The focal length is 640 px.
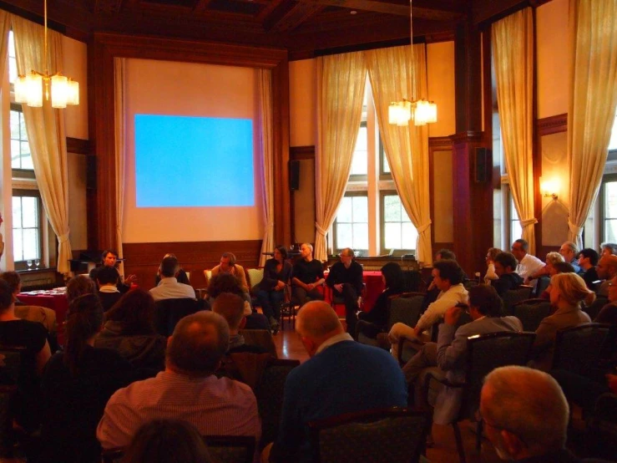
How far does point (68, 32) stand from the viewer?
394 inches

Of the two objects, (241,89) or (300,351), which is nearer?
(300,351)

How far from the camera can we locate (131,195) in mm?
10828

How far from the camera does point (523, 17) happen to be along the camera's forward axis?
955 cm

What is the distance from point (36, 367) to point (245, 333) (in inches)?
46.8

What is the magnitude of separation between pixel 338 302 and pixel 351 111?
4322 millimetres

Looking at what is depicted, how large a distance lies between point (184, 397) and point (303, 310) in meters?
0.74

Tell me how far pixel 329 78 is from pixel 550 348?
8256 millimetres

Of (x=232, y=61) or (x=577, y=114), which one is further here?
(x=232, y=61)

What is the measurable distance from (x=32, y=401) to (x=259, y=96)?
884cm

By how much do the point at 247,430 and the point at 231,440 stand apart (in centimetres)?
47

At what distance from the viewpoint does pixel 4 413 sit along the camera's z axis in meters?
2.62

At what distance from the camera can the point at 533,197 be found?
9.52 m

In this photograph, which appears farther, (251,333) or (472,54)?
(472,54)

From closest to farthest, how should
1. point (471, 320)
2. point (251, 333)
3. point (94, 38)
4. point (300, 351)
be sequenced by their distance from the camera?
point (251, 333), point (471, 320), point (300, 351), point (94, 38)

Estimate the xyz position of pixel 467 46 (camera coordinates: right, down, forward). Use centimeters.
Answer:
(256, -299, 1030)

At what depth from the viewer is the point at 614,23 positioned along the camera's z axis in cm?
790

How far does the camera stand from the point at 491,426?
1733 millimetres

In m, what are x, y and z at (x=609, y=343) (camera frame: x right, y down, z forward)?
(1.95, 0.72, 4.12)

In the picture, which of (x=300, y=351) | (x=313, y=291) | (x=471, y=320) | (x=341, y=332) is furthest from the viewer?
(x=313, y=291)

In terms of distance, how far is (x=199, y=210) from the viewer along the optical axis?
1128cm

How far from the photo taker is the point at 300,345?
25.0 ft

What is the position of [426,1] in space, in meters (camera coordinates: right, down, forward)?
(1.84, -3.59, 9.96)
